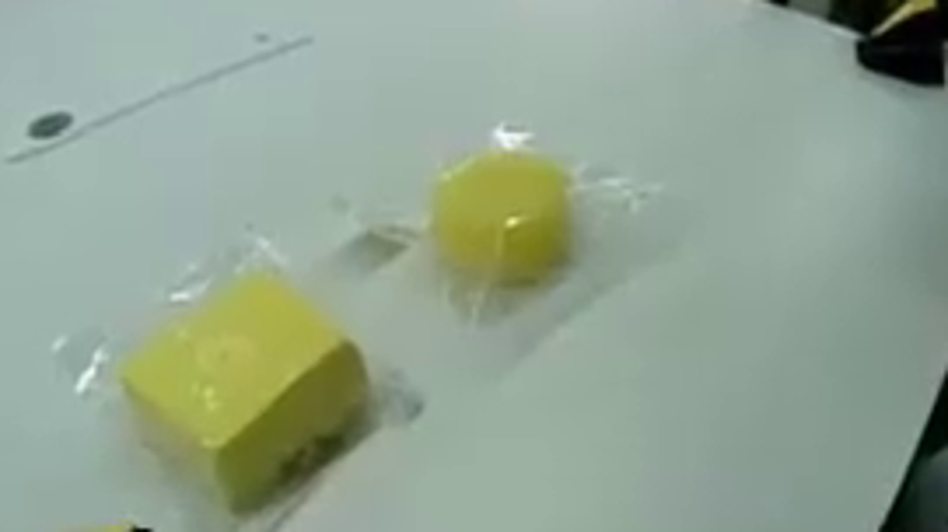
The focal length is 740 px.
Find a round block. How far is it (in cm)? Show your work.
Pixel: (501, 215)
Opposite edges: (428, 218), (571, 218)
Span in pixels = 571 - 428 = 143 px
Real span ≈ 7.5 cm
Distance from the camera = focal length · real span / span in pixels = 740 · 7.5 / 143 = 38.8 cm
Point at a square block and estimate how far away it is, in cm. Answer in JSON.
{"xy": [239, 383], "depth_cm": 26.4}
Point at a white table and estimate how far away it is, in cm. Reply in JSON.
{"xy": [575, 50], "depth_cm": 64.9}
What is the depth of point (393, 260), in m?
0.40
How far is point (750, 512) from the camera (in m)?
0.28
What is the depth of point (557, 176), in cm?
40.5
